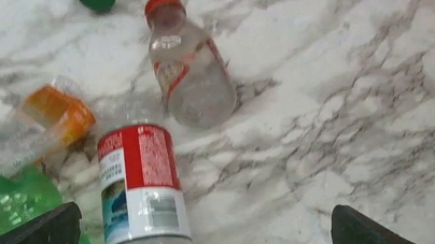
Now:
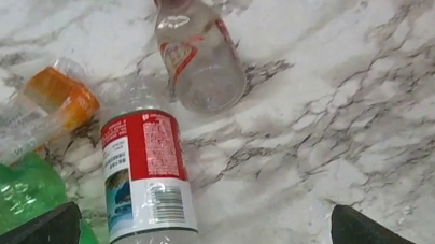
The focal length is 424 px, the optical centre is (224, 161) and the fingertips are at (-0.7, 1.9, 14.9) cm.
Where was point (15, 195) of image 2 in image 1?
[14, 205]
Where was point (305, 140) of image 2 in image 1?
[293, 152]
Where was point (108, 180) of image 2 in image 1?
[104, 190]
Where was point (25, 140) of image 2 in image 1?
[23, 153]
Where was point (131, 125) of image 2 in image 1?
[127, 137]
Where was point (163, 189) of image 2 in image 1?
[158, 197]
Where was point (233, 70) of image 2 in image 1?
[223, 86]
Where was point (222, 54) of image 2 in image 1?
[213, 71]
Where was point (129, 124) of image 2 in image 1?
[125, 136]
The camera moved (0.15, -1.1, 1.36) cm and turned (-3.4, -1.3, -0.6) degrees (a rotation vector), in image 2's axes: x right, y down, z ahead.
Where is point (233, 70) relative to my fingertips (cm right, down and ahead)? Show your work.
In image 1: (223, 86)
Lens distortion: small
Without the rotation = (223, 86) rotated by (3.4, 1.3, 0.6) degrees = (234, 60)
Disparity in y = 60 − 70 = -10 px
Pixels from centre = 60 − 161 = -101 px
Depth = (focal length × move down − pixels from centre × move ahead) ÷ disparity = (424 × (-1.1) − (-101) × 1.36) ÷ (-10) = (-466.4 − (-137.36)) ÷ (-10) = -329.04 ÷ (-10) = 32.9 cm
Right of the camera = (x − centre x) × depth ÷ focal length = (233 − 224) × 32.9 ÷ 424 = 0.7 cm
Down from the camera = (y − centre y) × depth ÷ focal length = (70 − 161) × 32.9 ÷ 424 = -7.1 cm
Offset = (right, down, depth) − fingertips = (0.7, -7.1, 32.9) − (-0.7, 1.9, 14.9) = (1.4, -9.0, 18.0) cm
Between the fingers? no
